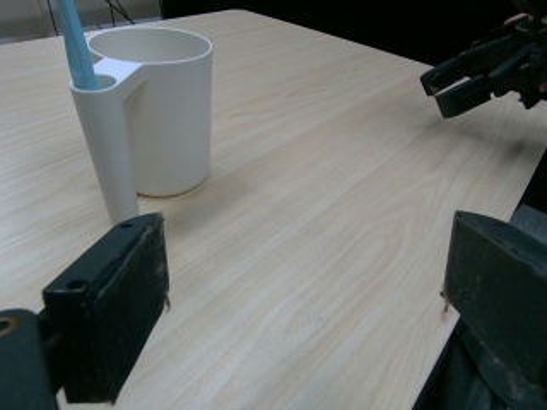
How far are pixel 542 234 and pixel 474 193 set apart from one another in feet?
3.96

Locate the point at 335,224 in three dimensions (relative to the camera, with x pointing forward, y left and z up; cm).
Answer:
(26.0, -4.4, -1.4)

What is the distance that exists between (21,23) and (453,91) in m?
1.56

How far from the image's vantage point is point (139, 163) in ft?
0.80

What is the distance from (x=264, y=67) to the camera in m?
0.49

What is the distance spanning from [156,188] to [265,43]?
398mm

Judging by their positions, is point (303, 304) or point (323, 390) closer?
point (323, 390)

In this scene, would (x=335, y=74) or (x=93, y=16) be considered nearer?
(x=335, y=74)

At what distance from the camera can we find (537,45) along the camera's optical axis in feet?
0.96

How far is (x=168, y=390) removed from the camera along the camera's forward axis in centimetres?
16.4

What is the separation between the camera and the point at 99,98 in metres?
0.17

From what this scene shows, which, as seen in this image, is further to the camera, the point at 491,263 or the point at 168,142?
the point at 168,142

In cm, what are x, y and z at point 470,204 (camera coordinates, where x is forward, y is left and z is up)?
(29.3, -15.8, 0.1)

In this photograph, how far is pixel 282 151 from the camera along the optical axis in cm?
32.9

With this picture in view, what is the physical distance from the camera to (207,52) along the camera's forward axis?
0.746ft

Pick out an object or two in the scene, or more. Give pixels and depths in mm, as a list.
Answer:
- blue toothbrush [76, 43]: 159 mm
- white mug [158, 106]: 219 mm

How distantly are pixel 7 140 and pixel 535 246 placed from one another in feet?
1.18

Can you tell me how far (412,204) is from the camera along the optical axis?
0.29 m
